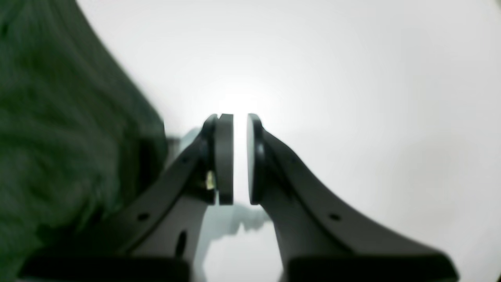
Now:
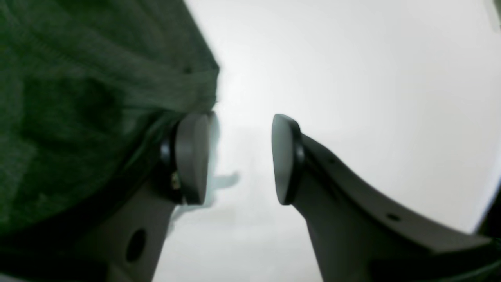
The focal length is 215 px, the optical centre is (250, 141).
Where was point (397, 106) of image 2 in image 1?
[392, 118]
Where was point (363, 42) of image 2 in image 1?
[325, 58]
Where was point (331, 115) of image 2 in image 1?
[305, 144]
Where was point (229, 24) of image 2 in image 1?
[167, 77]
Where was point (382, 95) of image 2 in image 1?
[368, 110]
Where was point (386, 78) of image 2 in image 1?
[367, 90]
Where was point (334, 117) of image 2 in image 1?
[309, 145]
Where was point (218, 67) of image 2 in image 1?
[163, 119]
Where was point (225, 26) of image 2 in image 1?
[163, 80]
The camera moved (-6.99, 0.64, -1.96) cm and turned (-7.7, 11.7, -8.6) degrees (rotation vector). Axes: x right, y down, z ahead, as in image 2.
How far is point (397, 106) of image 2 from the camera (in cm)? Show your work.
Match in image 1: (392, 118)
Lens distortion: small
With the camera's turn undone = (392, 118) rotated by (7.7, -11.7, 8.6) degrees = (341, 109)
Parallax in x = 341 − 397 = -56 px
Pixels from centre = 341 − 250 = 91 px
Depth = (focal length × move right − pixels from centre × move ahead) ÷ parallax = (215 × (-6.99) − 91 × (-1.96)) ÷ (-56) = (-1502.85 − (-178.36)) ÷ (-56) = -1324.49 ÷ (-56) = 23.7 cm
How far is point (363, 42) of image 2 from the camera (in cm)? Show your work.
Match in image 1: (325, 58)
Lens distortion: small
With the camera's turn undone = (325, 58) rotated by (7.7, -11.7, 8.6) degrees = (295, 38)
Parallax in x = 295 − 363 = -68 px
Pixels from centre = 295 − 250 = 45 px
Depth = (focal length × move right − pixels from centre × move ahead) ÷ parallax = (215 × (-6.99) − 45 × (-1.96)) ÷ (-68) = (-1502.85 − (-88.2)) ÷ (-68) = -1414.65 ÷ (-68) = 20.8 cm
